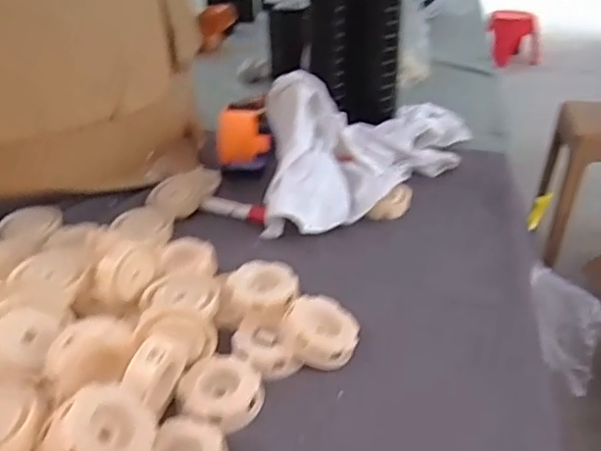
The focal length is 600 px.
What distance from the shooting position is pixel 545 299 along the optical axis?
758 mm

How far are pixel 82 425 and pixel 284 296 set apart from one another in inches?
8.45

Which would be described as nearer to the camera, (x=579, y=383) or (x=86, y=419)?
(x=86, y=419)

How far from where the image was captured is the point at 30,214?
70.0 centimetres

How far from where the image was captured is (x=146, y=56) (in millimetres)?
711

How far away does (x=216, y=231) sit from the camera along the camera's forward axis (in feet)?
2.347

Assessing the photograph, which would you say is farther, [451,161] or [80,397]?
[451,161]

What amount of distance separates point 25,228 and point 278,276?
312 mm

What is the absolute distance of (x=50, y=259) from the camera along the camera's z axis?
22.10 inches

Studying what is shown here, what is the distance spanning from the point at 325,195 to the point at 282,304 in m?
0.194

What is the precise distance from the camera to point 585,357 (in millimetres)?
755

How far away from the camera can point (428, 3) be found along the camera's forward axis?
3.575ft

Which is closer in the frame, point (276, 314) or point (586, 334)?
point (276, 314)

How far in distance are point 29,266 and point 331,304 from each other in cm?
27.9

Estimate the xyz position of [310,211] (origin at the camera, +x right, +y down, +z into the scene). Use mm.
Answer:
(11, -16, 680)

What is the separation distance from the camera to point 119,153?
0.750 meters

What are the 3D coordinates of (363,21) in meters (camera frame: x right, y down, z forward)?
(0.092, -0.300, 0.881)

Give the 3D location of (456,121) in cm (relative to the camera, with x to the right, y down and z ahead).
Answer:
(23.2, -15.6, 89.5)

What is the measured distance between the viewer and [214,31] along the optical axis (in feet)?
4.531

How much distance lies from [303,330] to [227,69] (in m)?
0.826

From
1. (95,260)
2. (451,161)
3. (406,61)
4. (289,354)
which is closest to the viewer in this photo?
(289,354)

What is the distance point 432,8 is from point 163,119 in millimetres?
602

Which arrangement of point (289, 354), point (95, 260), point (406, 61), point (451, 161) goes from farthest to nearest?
1. point (406, 61)
2. point (451, 161)
3. point (95, 260)
4. point (289, 354)
